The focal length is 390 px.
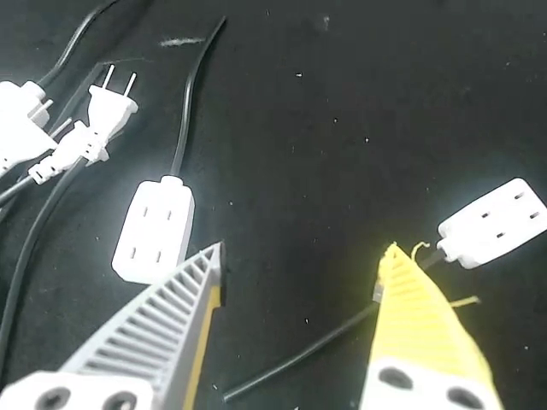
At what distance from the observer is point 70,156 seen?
0.687 feet

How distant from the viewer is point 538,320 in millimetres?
198

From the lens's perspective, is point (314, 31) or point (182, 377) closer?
point (182, 377)

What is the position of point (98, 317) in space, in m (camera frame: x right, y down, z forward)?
(-0.081, 0.058, 0.191)

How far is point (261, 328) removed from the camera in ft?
0.629

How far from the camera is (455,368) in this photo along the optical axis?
7.4cm

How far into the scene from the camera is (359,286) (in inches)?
7.96

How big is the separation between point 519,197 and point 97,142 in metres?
0.223

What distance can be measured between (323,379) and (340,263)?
2.26 inches

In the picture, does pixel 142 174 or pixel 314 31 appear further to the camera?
pixel 314 31

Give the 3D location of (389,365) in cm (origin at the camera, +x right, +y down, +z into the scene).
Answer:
(2.4, 3.2, 7.6)

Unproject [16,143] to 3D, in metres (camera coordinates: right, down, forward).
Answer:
(-0.132, -0.030, 0.208)

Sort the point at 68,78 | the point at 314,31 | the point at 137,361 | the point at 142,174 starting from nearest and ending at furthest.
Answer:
the point at 137,361 → the point at 142,174 → the point at 68,78 → the point at 314,31

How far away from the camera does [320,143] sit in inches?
9.42

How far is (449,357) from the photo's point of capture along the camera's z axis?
0.250 ft

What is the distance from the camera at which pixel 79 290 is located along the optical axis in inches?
7.74

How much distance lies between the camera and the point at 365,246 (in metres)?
0.212

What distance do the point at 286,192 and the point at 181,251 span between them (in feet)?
0.228

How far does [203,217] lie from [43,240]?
0.280ft

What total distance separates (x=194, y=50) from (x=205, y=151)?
0.268 ft

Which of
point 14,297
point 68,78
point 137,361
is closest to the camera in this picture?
point 137,361

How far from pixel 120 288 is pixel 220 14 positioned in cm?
20.3

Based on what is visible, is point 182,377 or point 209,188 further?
point 209,188
